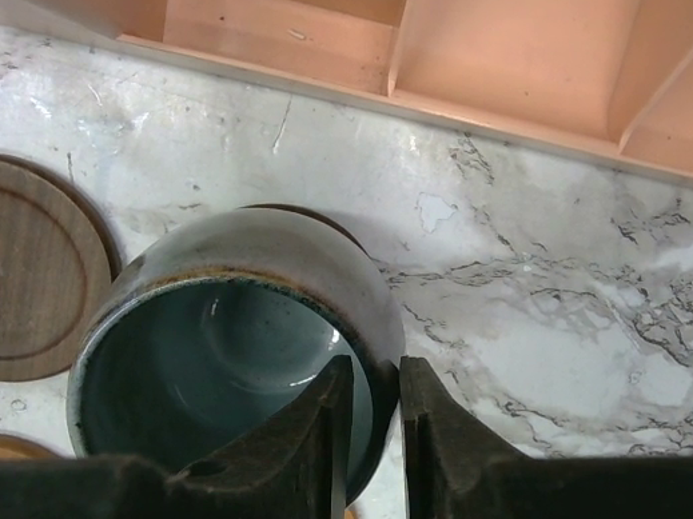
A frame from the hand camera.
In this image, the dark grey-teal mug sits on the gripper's left.
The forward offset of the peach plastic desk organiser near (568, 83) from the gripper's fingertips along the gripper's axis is 93 millimetres.
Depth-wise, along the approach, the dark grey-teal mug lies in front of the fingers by 39 millimetres.
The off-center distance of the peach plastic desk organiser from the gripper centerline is 67 millimetres to the right.
